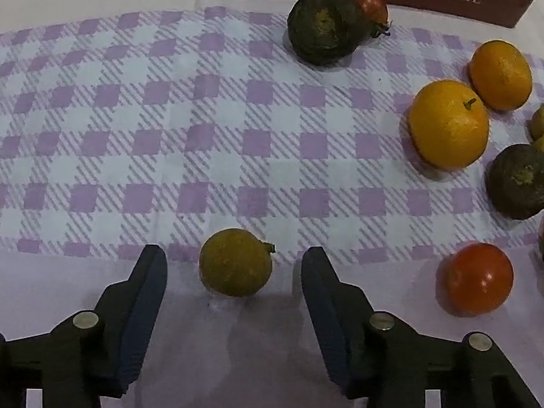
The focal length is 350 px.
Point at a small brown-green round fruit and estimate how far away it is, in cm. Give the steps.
Location: (235, 261)
Edge pixels: (200, 252), (271, 272)
Span in the image = √((271 - 200)² + (272 - 252)²) = 74 px
True span ≈ 2.6 cm
Depth = focal length · true span / span in the image = 350 · 2.6 / 74 = 12.3 cm
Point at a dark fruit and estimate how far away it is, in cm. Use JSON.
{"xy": [522, 177], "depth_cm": 12.0}
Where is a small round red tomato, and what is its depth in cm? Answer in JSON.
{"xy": [479, 271], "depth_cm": 10.3}
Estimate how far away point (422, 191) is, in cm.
14.1
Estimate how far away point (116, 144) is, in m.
0.152
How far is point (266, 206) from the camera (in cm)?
14.0
